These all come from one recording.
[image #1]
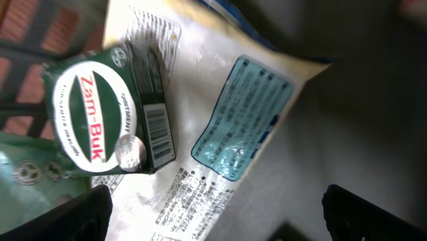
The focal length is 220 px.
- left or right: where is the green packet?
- Left
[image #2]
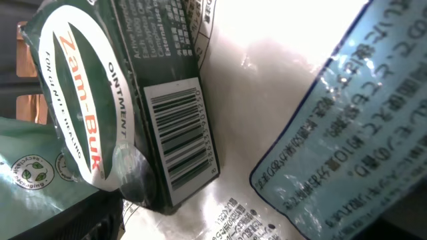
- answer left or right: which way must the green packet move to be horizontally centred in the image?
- Right
